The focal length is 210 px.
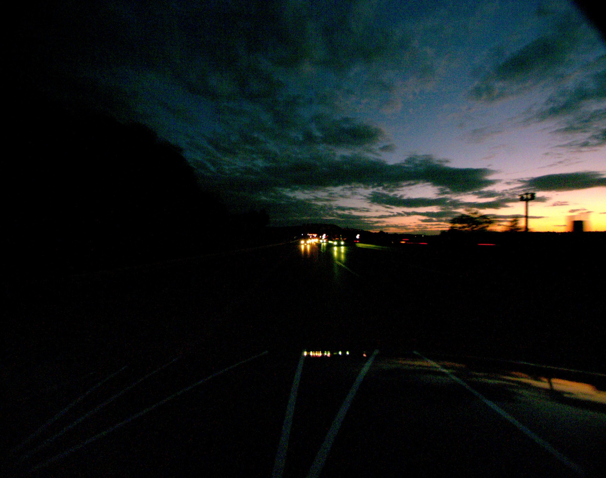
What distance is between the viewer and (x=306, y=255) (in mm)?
22107

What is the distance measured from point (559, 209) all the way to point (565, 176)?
0.76 meters

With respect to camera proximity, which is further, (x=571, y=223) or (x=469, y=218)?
(x=469, y=218)

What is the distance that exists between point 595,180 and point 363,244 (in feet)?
112

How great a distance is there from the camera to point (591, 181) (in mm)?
4406

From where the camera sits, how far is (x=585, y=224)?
4545 mm

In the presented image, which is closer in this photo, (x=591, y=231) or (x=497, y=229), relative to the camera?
(x=591, y=231)

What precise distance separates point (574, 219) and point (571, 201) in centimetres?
43

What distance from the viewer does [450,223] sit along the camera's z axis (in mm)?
48646

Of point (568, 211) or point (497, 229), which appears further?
point (497, 229)

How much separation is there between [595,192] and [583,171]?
0.54 m

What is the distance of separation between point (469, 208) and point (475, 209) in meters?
1.89

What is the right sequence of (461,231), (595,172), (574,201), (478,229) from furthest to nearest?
(461,231)
(478,229)
(574,201)
(595,172)

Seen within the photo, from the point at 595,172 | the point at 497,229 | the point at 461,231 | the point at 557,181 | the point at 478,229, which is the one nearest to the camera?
the point at 595,172

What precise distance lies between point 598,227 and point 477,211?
47.2m

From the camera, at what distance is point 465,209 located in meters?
43.5

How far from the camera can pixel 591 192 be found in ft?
14.5

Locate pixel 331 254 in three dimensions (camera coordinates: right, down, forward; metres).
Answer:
(3.24, 1.66, 22.00)

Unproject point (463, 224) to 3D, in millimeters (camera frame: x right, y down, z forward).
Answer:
(36063, -3033, 46577)

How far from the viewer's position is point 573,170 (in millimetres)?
4699

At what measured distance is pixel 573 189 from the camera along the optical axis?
4.69 m

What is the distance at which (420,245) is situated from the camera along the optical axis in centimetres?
2148

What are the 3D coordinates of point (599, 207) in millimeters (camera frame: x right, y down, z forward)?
(6252, -643, 4359)
